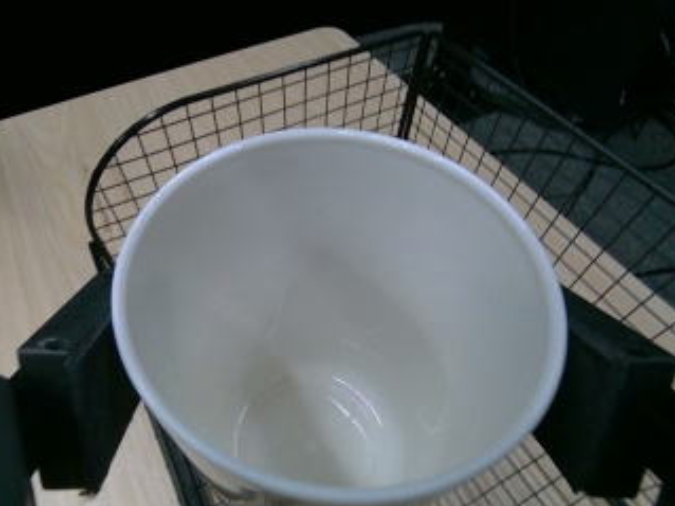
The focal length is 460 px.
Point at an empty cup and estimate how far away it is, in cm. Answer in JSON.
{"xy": [333, 318], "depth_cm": 11.9}
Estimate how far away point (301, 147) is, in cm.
8.1
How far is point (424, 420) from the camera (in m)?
0.100
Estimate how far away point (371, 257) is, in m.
0.099
